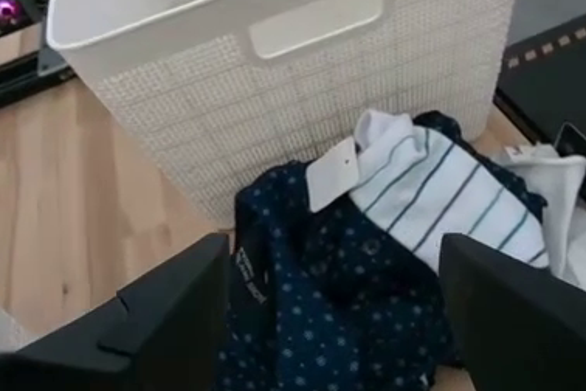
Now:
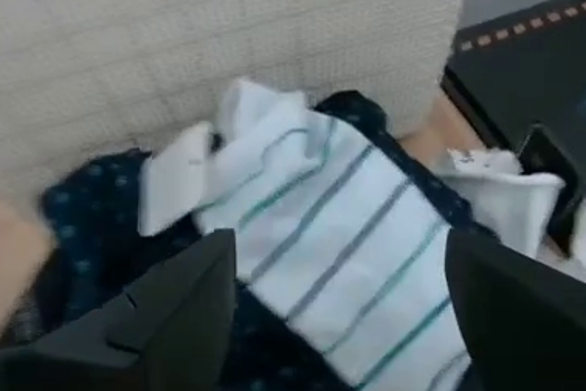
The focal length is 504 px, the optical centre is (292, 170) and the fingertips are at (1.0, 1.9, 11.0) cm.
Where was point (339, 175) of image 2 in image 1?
[437, 162]
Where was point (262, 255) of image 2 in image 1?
[395, 214]
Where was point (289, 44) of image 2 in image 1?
[390, 84]
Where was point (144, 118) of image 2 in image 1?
[295, 141]
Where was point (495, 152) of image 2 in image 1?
[538, 146]
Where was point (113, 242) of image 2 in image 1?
[292, 218]
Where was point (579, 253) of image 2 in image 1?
out of view
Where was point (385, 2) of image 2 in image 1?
[452, 52]
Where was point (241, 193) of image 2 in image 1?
[377, 177]
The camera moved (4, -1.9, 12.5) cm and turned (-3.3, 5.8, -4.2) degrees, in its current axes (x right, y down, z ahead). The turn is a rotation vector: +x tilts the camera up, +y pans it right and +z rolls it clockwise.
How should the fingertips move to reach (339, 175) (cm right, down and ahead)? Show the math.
In image 1: (437, 162)
Lens distortion: small
Corrected for the turn = (437, 162) rotated by (3.3, -5.8, 4.2) degrees = (385, 142)
Shift in x = 385 − 339 = 46 px
Pixels from centre = 385 − 292 = 93 px
Depth = (focal length × move right − pixels from centre × move ahead) / shift = (504 × 4 − 93 × 12.5) / 46 = (2016 − 1162.5) / 46 = 853.5 / 46 = 18.6 cm
Right of the camera = (x − centre x) × depth / focal length = (339 − 292) × 18.6 / 504 = 1.7 cm
Down from the camera = (y − centre y) × depth / focal length = (175 − 170) × 18.6 / 504 = 0.2 cm
From the fingertips = (right, down, depth) − fingertips = (1.7, 0.2, 18.6) − (1.0, 1.9, 11.0) = (0.7, -1.7, 7.6) cm
Between the fingers? no
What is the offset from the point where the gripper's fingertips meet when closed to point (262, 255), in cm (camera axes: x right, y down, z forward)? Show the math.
In image 1: (395, 214)
Lens distortion: small
Corrected for the turn = (395, 214) rotated by (3.3, -5.8, 4.2) degrees = (340, 190)
Shift in x = 340 − 262 = 78 px
Pixels from centre = 340 − 292 = 48 px
Depth = (focal length × move right − pixels from centre × move ahead) / shift = (504 × 4 − 48 × 12.5) / 78 = (2016 − 600) / 78 = 1416 / 78 = 18.2 cm
Right of the camera = (x − centre x) × depth / focal length = (262 − 292) × 18.2 / 504 = -1.1 cm
Down from the camera = (y − centre y) × depth / focal length = (255 − 170) × 18.2 / 504 = 3.1 cm
From the fingertips = (right, down, depth) − fingertips = (-1.1, 3.1, 18.2) − (1.0, 1.9, 11.0) = (-2.1, 1.2, 7.2) cm
Between the fingers? no
